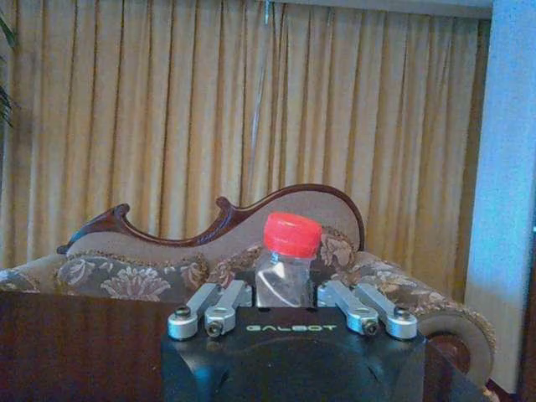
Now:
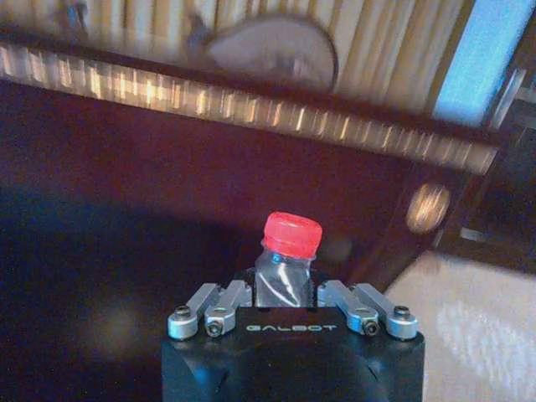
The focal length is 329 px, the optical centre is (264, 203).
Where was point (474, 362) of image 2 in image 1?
out of view
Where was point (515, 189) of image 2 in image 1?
out of view
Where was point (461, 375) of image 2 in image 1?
out of view
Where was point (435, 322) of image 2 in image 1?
out of view
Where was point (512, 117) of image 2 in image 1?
out of view
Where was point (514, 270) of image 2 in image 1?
out of view
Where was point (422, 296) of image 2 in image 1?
out of view
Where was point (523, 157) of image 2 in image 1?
out of view
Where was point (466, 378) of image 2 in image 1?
out of view
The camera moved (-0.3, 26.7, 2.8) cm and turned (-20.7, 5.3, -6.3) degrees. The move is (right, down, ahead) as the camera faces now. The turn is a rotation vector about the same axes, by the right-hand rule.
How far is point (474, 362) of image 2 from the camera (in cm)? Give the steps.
In image 1: out of view, so can't triangulate
Estimated depth ~ 111.2 cm
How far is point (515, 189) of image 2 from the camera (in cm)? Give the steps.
In image 1: out of view, so can't triangulate
Estimated depth ~ 171.2 cm
